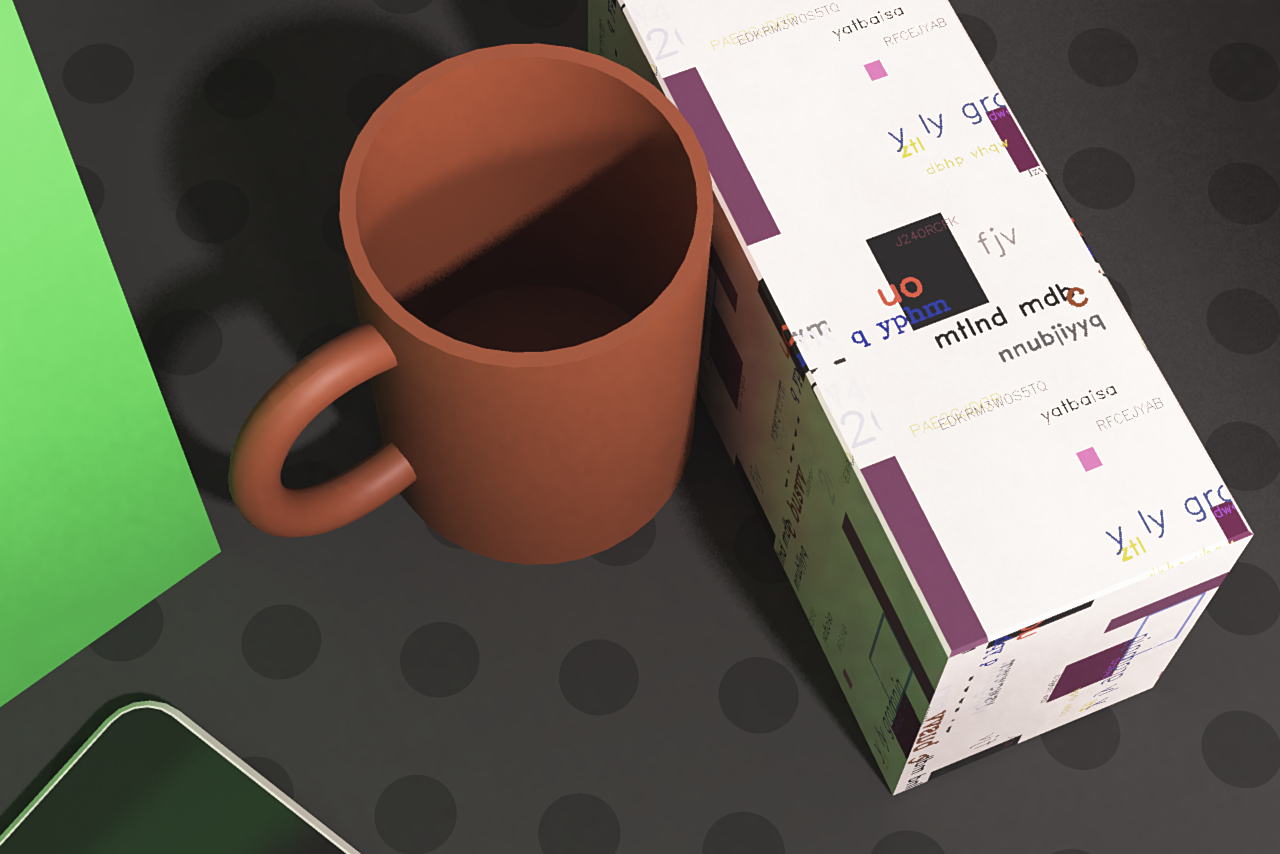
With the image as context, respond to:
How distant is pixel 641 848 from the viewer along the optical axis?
0.487 metres

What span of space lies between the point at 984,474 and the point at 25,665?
0.203 metres

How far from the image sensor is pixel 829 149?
0.457m

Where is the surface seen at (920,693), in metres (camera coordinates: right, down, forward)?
(0.052, 0.050, 0.441)

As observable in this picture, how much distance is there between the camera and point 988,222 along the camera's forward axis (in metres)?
0.451

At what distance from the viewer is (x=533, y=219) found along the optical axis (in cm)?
51.0

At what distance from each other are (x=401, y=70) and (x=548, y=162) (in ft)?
0.298

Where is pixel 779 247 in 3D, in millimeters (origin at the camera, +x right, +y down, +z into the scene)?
(26, -34, 448)

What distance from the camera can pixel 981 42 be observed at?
57.2cm

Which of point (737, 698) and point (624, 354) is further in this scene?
point (737, 698)

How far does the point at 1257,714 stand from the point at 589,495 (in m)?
0.149

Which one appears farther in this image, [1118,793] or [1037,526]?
[1118,793]

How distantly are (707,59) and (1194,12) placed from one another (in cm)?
16.7

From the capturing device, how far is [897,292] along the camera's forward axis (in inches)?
17.49

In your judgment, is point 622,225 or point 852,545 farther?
point 622,225

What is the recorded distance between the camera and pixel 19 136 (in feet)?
1.158

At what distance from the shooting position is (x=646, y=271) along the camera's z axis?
50.9cm
